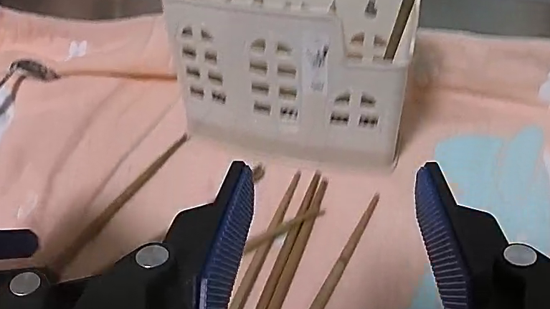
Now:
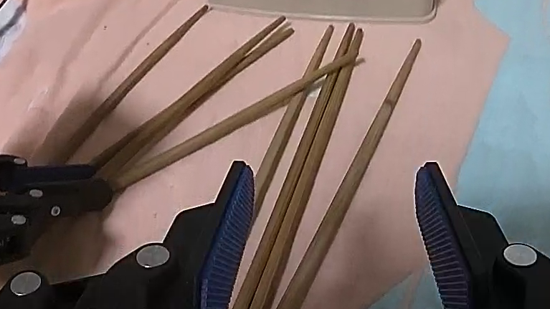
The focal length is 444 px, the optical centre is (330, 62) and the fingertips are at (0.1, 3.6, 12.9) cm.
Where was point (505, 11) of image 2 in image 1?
[461, 162]
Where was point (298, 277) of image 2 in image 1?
out of view
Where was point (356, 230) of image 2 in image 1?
out of view
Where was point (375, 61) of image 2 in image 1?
[335, 213]
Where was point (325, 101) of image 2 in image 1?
[289, 249]
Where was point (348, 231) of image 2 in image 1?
out of view
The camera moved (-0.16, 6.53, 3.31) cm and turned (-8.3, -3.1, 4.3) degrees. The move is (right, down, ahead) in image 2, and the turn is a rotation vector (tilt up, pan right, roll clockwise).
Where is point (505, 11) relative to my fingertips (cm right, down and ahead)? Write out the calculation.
Same point in image 1: (461, 162)
Lens distortion: too large to triangulate
Depth ≈ 33.4 cm
Right of the camera ≈ 14.0 cm
Down from the camera ≈ -4.1 cm
Offset = (right, down, depth) - fingertips = (14.0, -4.1, 33.4) - (0.1, 3.6, 12.9) = (13.9, -7.7, 20.5) cm
Would the fingertips close on that exact spot? no
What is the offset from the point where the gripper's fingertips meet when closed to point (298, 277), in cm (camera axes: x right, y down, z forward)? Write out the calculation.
Same point in image 1: out of view, so can't triangulate
Depth ≈ 18.5 cm
Right of the camera ≈ -1.5 cm
Down from the camera ≈ 9.8 cm
Offset = (right, down, depth) - fingertips = (-1.5, 9.8, 18.5) - (0.1, 3.6, 12.9) = (-1.6, 6.2, 5.6) cm
Would the fingertips close on that exact spot? no
